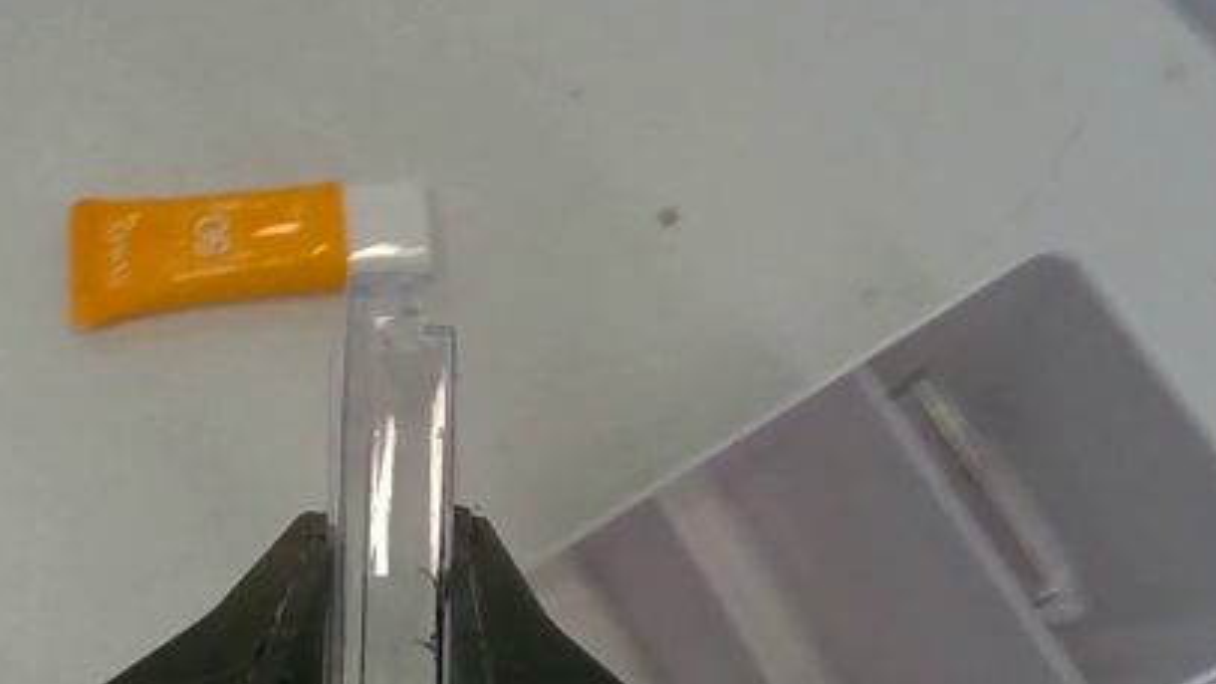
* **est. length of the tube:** 11.5 centimetres
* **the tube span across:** 3.4 centimetres
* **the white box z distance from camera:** 27.7 centimetres
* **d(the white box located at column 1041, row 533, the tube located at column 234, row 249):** 24.3 centimetres
